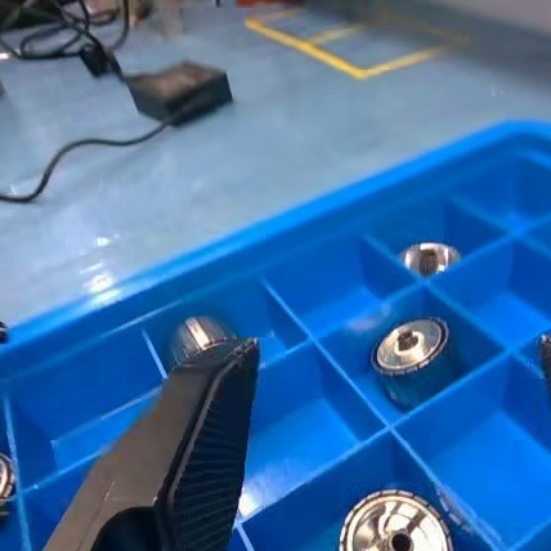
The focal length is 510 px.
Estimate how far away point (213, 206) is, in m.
0.36
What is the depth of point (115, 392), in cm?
22.1
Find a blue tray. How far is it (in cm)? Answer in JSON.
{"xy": [492, 193], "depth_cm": 29.2}
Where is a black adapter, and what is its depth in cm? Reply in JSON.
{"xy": [174, 95], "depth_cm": 45.1}
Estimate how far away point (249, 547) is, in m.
0.15
